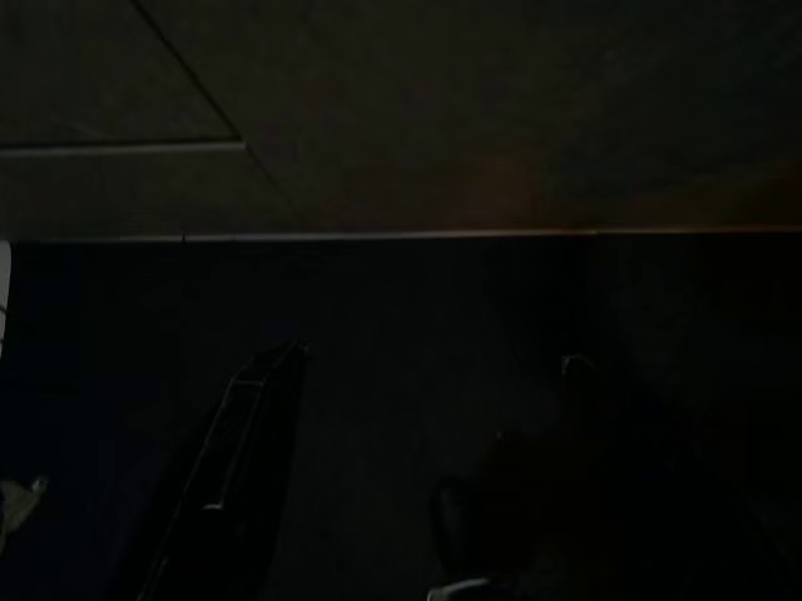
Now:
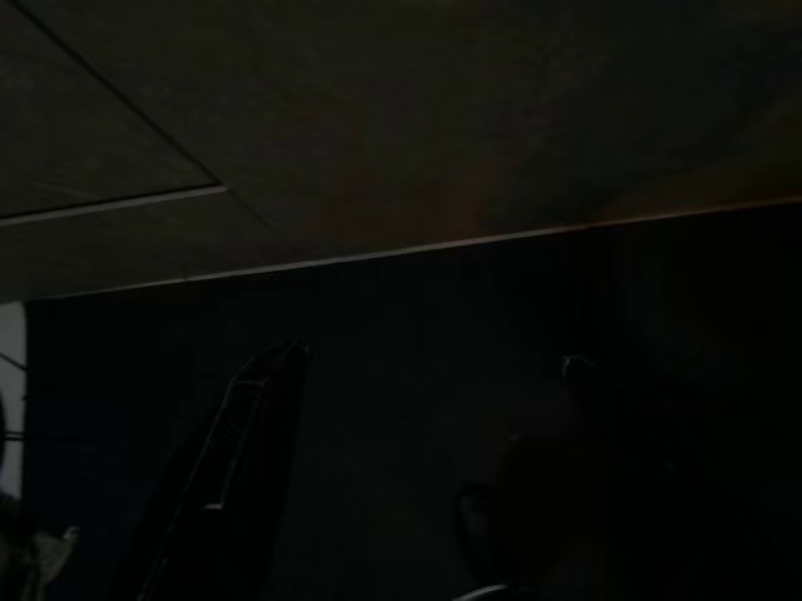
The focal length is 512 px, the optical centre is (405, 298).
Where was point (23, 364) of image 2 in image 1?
[4, 307]
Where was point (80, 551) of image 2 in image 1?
[47, 503]
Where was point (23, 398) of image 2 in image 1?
[1, 341]
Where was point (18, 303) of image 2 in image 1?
[6, 242]
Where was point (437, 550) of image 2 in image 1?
[411, 537]
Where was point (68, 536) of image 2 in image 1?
[36, 486]
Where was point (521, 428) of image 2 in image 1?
[509, 425]
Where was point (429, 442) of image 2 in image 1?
[414, 429]
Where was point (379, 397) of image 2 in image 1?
[369, 379]
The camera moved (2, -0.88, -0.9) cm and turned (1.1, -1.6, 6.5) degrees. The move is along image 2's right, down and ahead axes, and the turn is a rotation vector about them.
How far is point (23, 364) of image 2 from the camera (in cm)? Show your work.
In image 1: (4, 307)
Lens distortion: small
Without the rotation = (4, 307) rotated by (-1.1, 1.6, -6.5) degrees = (30, 360)
Disparity in x = 30 - 23 = 7 px, too small to triangulate
Depth by eye ≈ 81.9 cm
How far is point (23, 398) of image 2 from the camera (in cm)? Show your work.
In image 1: (1, 341)
Lens distortion: small
Without the rotation = (1, 341) rotated by (-1.1, 1.6, -6.5) degrees = (30, 394)
Disparity in x = 30 - 23 = 7 px, too small to triangulate
Depth by eye ≈ 80.4 cm
